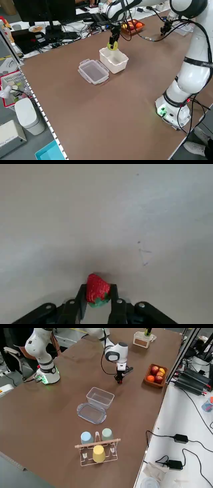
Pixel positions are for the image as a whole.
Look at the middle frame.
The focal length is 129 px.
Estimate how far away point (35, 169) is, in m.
0.153
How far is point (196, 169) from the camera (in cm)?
15.3
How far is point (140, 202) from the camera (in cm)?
15.5
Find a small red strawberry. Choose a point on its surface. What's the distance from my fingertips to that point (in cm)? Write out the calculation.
Where the fingertips would meet: at (99, 289), depth ≈ 15.6 cm
Small red strawberry: at (97, 289), depth ≈ 14.1 cm
Ahead = object depth - fingertip depth = 14.1 - 15.6 = -1.5 cm
Right of the fingertips ≈ -0.2 cm
Down from the fingertips ≈ -0.5 cm
Total distance = √(ahead² + right² + down²) = √((-1.5)² + (-0.2)² + (-0.5)²) = 1.6 cm
